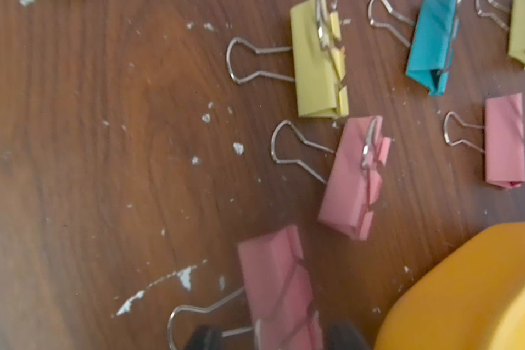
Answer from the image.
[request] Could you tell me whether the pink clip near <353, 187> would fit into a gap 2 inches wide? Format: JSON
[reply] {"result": true}
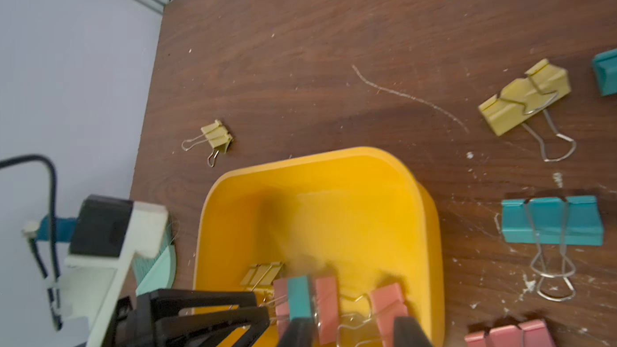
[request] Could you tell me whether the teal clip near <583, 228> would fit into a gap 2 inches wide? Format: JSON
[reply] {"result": true}
